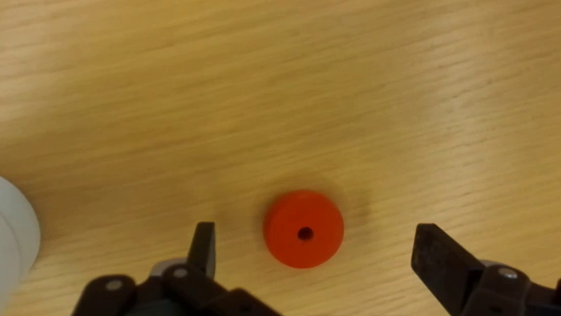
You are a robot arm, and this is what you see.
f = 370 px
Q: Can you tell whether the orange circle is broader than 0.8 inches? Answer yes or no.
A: Yes
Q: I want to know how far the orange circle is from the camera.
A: Approx. 6.6 inches
